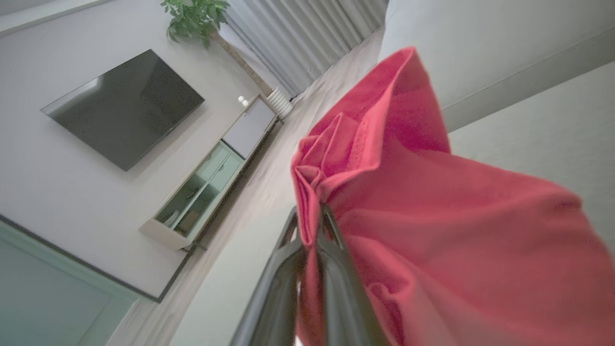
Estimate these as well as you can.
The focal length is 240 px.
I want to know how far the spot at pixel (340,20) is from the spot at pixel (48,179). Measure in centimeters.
344.1cm

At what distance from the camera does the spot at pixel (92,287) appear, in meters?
1.866m

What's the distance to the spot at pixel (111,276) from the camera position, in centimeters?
171.0cm

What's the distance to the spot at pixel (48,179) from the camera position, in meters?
1.612m

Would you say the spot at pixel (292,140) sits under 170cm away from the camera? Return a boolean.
false

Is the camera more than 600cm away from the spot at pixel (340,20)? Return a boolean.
false

